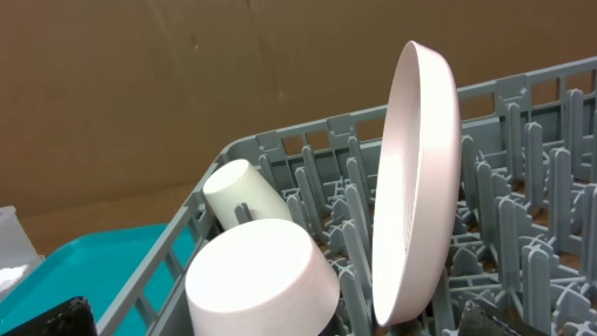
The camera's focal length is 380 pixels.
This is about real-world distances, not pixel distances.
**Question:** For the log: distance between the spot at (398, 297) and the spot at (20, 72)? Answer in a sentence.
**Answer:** The Euclidean distance from the spot at (398, 297) to the spot at (20, 72) measures 75.8 cm.

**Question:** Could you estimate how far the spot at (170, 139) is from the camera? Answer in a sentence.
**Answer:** The depth of the spot at (170, 139) is 66.8 cm.

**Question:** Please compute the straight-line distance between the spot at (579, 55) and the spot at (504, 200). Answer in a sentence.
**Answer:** The vector from the spot at (579, 55) to the spot at (504, 200) has a length of 37.0 cm.

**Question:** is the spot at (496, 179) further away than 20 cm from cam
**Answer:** yes

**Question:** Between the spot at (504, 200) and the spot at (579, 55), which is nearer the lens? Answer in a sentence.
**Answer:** Between the spot at (504, 200) and the spot at (579, 55), the nearer to the camera turns out to be the spot at (504, 200).

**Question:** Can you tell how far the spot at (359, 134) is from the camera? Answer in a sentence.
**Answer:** The estimated depth of the spot at (359, 134) from the camera is 49.1 cm.

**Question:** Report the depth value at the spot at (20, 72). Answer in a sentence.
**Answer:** The distance between the lens and the spot at (20, 72) is 65.4 cm.

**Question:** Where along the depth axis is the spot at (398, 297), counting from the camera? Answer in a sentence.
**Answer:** The spot at (398, 297) has a depth from the camera of 18.7 cm.

